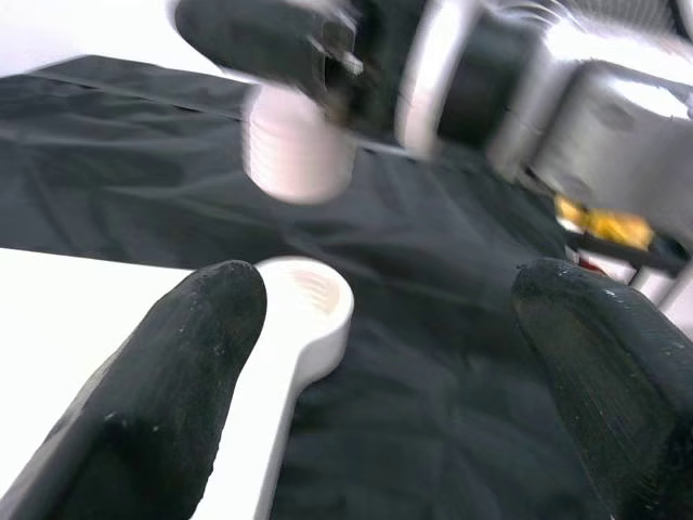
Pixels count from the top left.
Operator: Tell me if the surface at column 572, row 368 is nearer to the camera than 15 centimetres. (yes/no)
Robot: Yes
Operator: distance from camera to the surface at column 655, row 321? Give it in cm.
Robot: 6.8 centimetres
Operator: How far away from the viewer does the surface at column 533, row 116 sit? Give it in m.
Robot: 0.123 metres
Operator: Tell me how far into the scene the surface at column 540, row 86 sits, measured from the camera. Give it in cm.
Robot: 11.8 centimetres
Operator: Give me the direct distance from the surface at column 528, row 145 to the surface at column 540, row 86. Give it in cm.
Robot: 1.7 centimetres
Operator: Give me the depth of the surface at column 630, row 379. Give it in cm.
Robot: 6.3 centimetres
